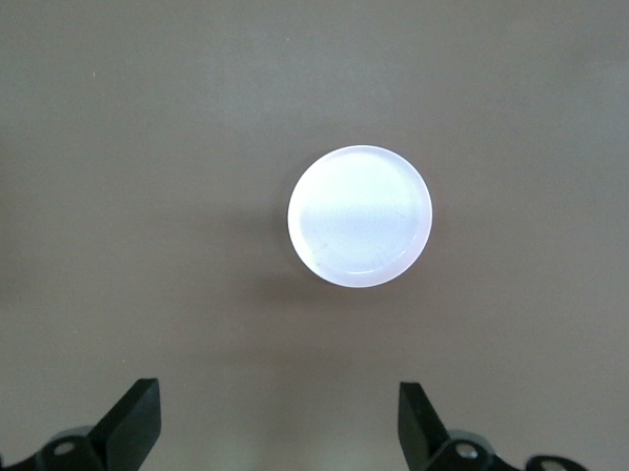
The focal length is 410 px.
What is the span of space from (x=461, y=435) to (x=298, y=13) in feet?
2.03

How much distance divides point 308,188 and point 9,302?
0.45 meters

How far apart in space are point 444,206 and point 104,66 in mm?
461

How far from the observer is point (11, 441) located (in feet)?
1.99

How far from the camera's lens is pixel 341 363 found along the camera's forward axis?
1.924ft

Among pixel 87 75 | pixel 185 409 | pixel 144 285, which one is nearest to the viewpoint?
pixel 87 75

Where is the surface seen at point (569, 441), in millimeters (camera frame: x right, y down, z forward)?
(391, 316, 617)

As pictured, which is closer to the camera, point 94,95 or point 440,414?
point 94,95

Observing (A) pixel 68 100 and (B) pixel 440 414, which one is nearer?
(A) pixel 68 100

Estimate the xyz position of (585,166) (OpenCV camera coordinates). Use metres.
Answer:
(0.352, -0.089, 0.530)

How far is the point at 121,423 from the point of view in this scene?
0.12 metres

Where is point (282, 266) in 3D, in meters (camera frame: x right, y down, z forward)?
(-0.044, 0.042, 0.553)

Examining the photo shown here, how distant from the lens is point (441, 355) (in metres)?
0.58

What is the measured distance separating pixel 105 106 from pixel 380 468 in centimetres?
65.0

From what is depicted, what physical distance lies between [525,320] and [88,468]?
0.60 meters

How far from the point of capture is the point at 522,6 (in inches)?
19.21

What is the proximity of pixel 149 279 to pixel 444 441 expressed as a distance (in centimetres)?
51.4

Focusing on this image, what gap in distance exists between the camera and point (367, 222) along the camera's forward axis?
53.6 cm

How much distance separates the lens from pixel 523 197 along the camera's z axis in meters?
0.54

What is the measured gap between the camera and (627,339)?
58.3 cm

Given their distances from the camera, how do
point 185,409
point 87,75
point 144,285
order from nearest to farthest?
point 87,75, point 144,285, point 185,409

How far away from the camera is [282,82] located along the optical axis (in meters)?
0.50

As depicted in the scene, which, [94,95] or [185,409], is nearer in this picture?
[94,95]
